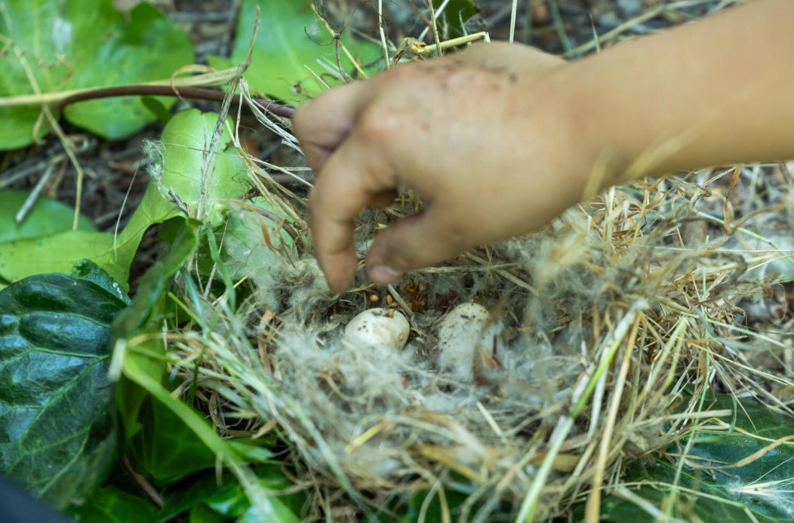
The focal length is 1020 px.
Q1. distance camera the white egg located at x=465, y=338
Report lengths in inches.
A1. 10.3 in

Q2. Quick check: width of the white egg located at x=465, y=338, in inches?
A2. 0.6 in

